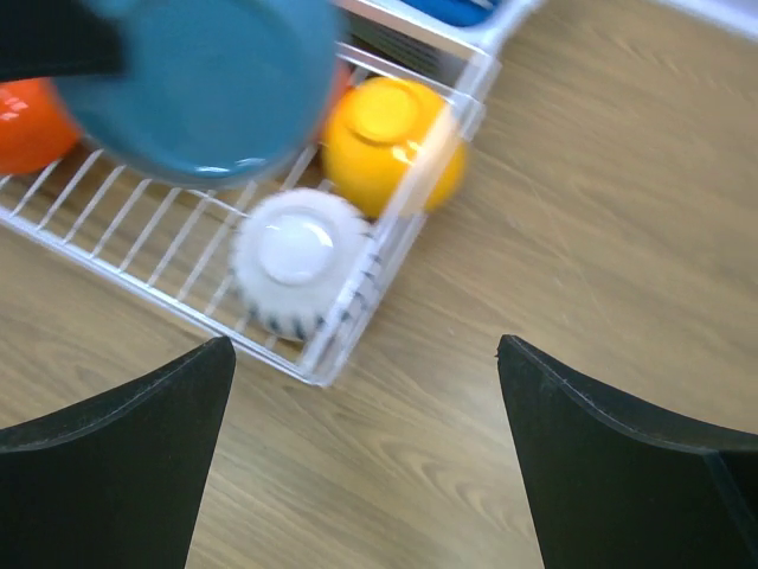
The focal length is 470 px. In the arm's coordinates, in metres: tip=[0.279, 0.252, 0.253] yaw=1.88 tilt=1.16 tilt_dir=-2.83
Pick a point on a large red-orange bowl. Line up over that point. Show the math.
Large red-orange bowl: at (38, 133)
Going straight down, the gripper lands at: (383, 396)
Gap right in the image ~ -0.264 m
Gap up in the image ~ 0.199 m
Image right, in the arm's axes = (cos(yaw), sin(yaw)) = (cos(1.88), sin(1.88)) = (-0.304, 0.953)
Image up, in the arm's axes = (-sin(yaw), cos(yaw)) = (-0.953, -0.304)
Move = gap right * image right + gap up * image up = -0.264 * (-0.304, 0.953) + 0.199 * (-0.953, -0.304) = (-0.109, -0.312) m
Target = tip + move = (0.279, 0.252) + (-0.109, -0.312) = (0.170, -0.060) m
Length of the move = sqrt((-0.109)**2 + (-0.312)**2) = 0.330 m
Lined up before moving (within 0.02 m)? 0.330 >= 0.02, so no
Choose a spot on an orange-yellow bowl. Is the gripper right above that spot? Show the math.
Orange-yellow bowl: at (380, 123)
Going straight down, the gripper lands at: (383, 396)
Gap right in the image ~ 0.004 m
Gap up in the image ~ 0.174 m
Image right, in the arm's axes = (cos(yaw), sin(yaw)) = (cos(1.88), sin(1.88)) = (-0.304, 0.953)
Image up, in the arm's axes = (-sin(yaw), cos(yaw)) = (-0.953, -0.304)
Move = gap right * image right + gap up * image up = 0.004 * (-0.304, 0.953) + 0.174 * (-0.953, -0.304) = (-0.167, -0.049) m
Target = tip + move = (0.279, 0.252) + (-0.167, -0.049) = (0.112, 0.203) m
Length of the move = sqrt((-0.167)**2 + (-0.049)**2) = 0.174 m
Lined up (within 0.02 m)? 0.174 >= 0.02, so no
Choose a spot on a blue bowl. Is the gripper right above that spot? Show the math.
Blue bowl: at (219, 95)
Going straight down, the gripper lands at: (383, 396)
Gap right in the image ~ -0.050 m
Gap up in the image ~ 0.090 m
Image right, in the arm's axes = (cos(yaw), sin(yaw)) = (cos(1.88), sin(1.88)) = (-0.304, 0.953)
Image up, in the arm's axes = (-sin(yaw), cos(yaw)) = (-0.953, -0.304)
Move = gap right * image right + gap up * image up = -0.050 * (-0.304, 0.953) + 0.090 * (-0.953, -0.304) = (-0.071, -0.075) m
Target = tip + move = (0.279, 0.252) + (-0.071, -0.075) = (0.208, 0.177) m
Length of the move = sqrt((-0.071)**2 + (-0.075)**2) = 0.103 m
Lined up (within 0.02 m)? 0.103 >= 0.02, so no
